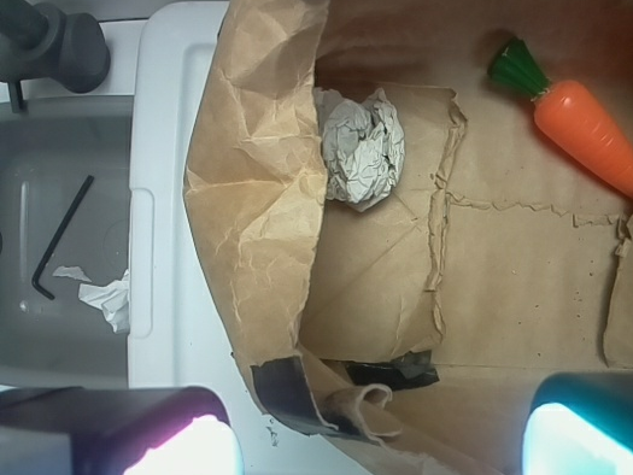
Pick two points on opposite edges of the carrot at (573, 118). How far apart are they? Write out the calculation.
Real span ≈ 2.8 cm
Edges: (553, 141), (593, 96)
Apparent span = √((593 − 553)² + (141 − 96)²) = 60 px
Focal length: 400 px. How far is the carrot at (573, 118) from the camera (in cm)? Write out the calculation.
Distance from the camera = focal length × real span ÷ apparent span = 400 × 2.8 ÷ 60 = 18.7 cm
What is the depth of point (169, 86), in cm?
22.4
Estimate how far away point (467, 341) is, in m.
0.224
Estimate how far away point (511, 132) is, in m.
0.211
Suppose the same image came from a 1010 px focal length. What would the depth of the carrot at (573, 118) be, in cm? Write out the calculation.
Distance from the camera = focal length × real span ÷ apparent span = 1010 × 2.8 ÷ 60 = 47.1 cm
